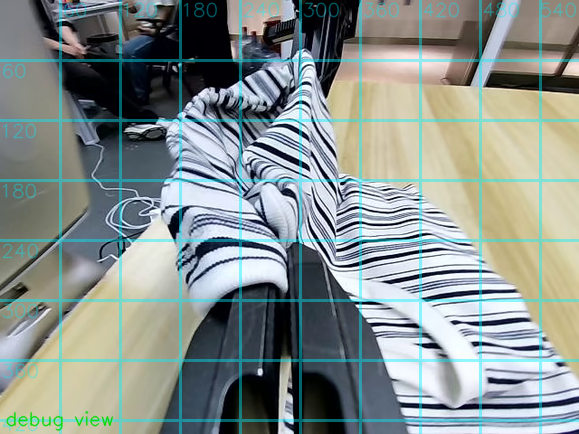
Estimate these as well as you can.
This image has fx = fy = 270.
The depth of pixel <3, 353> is 0.166m.
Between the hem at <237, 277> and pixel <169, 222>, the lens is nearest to the hem at <237, 277>.
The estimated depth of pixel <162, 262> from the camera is 0.232m.
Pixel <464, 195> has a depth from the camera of 0.298m.
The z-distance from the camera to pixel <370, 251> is 0.208m.
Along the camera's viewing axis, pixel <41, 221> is 0.166m out.
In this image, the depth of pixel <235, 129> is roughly 0.144m.
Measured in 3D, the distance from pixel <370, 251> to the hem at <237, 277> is 0.161m.
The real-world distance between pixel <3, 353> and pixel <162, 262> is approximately 0.109m.
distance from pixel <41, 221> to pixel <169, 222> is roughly 0.138m
